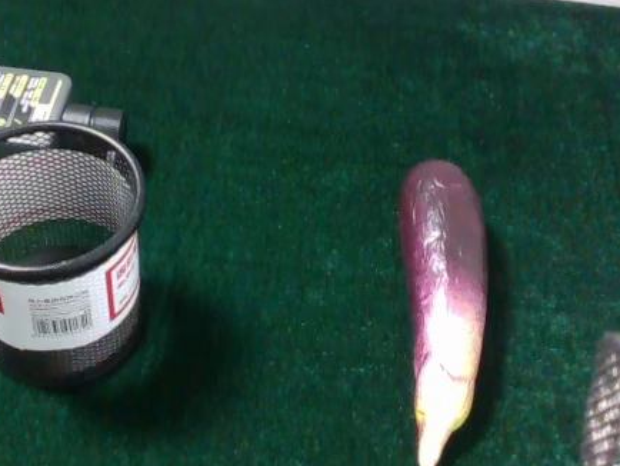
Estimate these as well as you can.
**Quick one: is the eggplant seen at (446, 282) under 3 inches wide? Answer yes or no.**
Yes.

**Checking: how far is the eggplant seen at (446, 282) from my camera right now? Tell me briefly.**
Depth: 16.9 inches.

